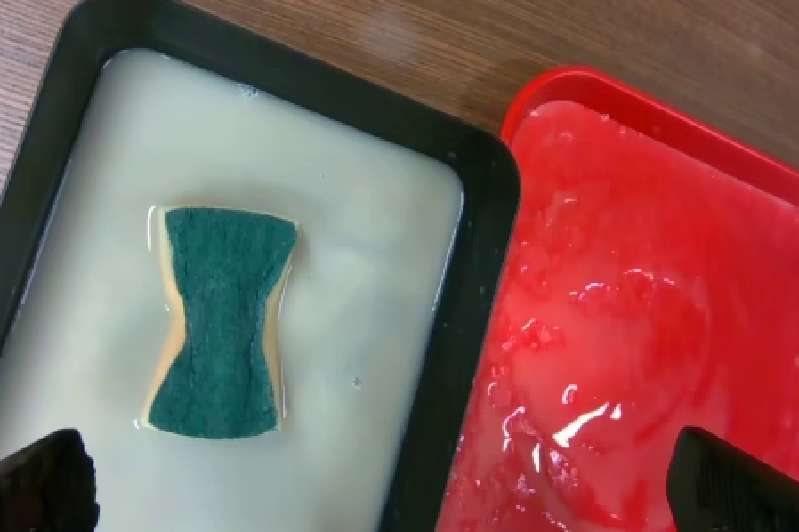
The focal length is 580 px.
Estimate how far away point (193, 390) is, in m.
0.216
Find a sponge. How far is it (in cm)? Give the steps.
Location: (225, 248)
Endpoints: (209, 436), (228, 211)
Apparent span = √((228 - 209)² + (436 - 211)²) = 226 px
Physical span ≈ 8.5 cm
Distance = focal length × physical span / apparent span = 580 × 8.5 / 226 = 21.8 cm
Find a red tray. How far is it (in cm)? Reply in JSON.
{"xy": [691, 305], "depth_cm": 33.3}
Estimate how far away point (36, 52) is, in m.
0.228
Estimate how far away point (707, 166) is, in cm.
33.9
